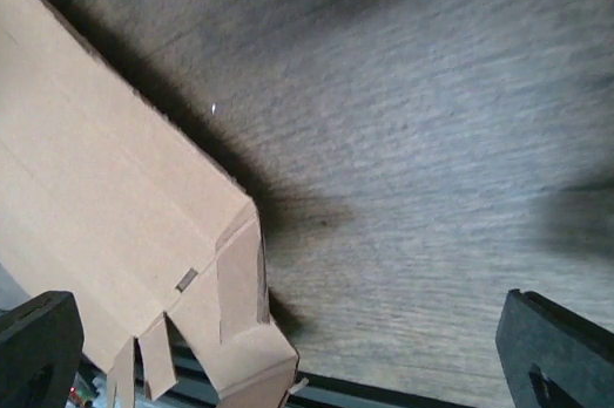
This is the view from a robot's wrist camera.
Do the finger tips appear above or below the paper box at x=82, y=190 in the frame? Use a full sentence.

The finger tips appear below the paper box at x=82, y=190 in the frame.

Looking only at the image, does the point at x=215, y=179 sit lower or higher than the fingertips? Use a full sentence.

In the image, the point at x=215, y=179 appears higher than the fingertips.

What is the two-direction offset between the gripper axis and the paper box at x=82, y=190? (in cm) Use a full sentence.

The gripper should go 10.4 centimetres to the left and 4.3 centimetres down.

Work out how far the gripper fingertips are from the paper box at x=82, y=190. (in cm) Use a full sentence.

From the end effector fingertips to the paper box at x=82, y=190 it is 16.9 centimetres.

